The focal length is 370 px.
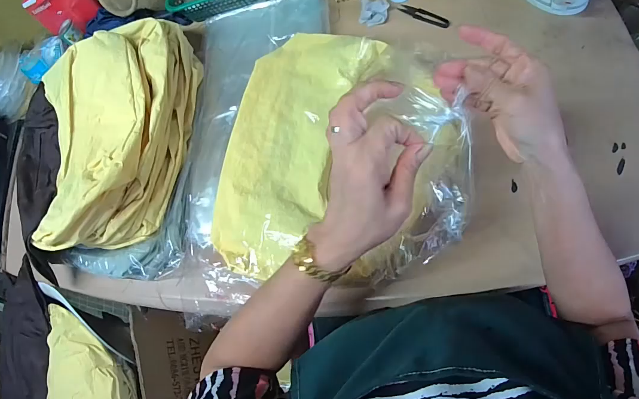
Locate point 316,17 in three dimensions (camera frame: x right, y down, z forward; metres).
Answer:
(-0.014, -0.314, 0.585)

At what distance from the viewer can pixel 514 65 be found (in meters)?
0.265

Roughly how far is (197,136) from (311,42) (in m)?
0.238

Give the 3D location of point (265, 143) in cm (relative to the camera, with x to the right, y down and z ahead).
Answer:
(-7.6, -7.7, 50.8)

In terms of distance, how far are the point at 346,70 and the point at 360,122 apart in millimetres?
249

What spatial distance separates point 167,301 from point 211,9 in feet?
1.802

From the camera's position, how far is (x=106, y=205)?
1.507 feet

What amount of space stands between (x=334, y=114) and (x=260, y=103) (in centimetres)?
28.1

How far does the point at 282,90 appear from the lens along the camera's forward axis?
1.766 feet

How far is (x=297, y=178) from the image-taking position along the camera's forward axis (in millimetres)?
501

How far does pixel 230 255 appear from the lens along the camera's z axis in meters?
0.472

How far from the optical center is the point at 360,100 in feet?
0.898

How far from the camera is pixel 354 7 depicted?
1.972 ft

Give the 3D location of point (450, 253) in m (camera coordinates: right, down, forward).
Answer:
(0.158, 0.070, 0.430)

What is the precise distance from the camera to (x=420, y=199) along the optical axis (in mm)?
327

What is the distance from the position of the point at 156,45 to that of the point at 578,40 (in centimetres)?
70.5

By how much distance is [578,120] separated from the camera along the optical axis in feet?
1.408
